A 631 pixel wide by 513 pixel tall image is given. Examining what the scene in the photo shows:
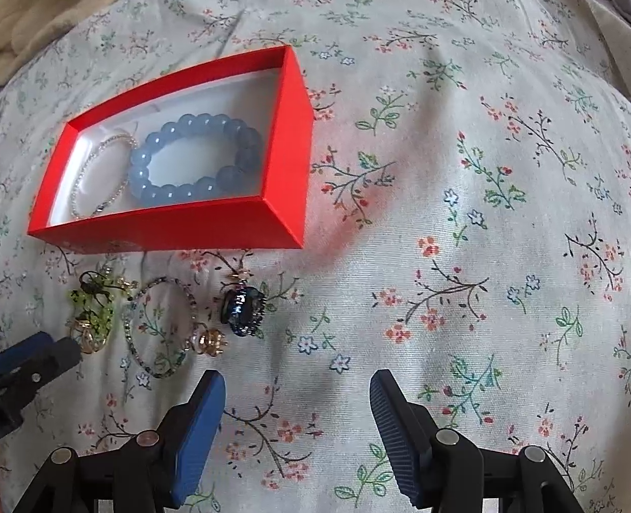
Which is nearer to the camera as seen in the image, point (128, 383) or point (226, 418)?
point (226, 418)

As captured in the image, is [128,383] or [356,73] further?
[356,73]

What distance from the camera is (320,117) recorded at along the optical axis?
0.186m

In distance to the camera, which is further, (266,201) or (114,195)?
(114,195)

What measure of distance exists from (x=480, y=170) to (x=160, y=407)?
23.1 centimetres

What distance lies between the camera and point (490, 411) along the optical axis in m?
0.124

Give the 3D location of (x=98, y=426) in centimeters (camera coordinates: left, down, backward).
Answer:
(14.6, 10.9, -14.9)

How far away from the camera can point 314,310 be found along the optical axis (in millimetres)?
149

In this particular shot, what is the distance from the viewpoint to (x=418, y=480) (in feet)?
0.197

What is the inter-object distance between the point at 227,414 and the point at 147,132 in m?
0.174

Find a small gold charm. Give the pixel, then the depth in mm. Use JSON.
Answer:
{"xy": [209, 342], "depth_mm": 153}

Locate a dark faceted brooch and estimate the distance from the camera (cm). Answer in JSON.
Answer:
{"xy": [243, 309], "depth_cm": 14.4}

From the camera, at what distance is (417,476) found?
61 mm

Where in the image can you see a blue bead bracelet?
(194, 156)

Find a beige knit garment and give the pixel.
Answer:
(3,23)

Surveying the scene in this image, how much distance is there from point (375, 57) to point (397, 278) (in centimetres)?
16.5

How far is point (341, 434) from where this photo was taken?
128mm

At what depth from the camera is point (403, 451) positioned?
72 mm

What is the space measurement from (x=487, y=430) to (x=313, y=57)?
0.262 m

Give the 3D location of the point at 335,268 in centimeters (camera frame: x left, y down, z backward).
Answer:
(-1.0, 0.6, -15.3)

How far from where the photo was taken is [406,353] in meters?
0.140
